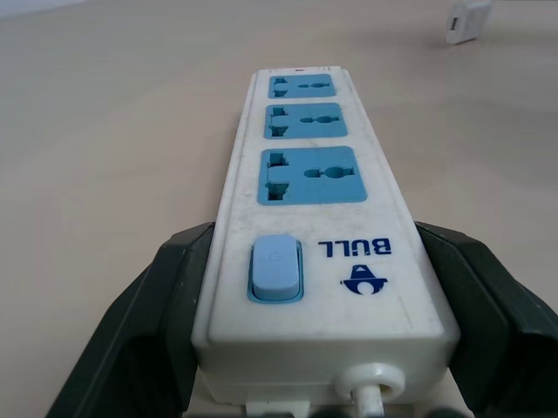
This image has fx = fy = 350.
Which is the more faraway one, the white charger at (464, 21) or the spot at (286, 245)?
the white charger at (464, 21)
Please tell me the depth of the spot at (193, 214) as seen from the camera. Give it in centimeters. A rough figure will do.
around 15 cm
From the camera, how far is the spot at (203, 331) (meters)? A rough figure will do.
around 0.07 m
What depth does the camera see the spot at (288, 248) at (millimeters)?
around 81 mm
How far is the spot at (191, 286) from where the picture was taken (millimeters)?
around 72 mm
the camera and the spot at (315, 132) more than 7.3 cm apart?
yes
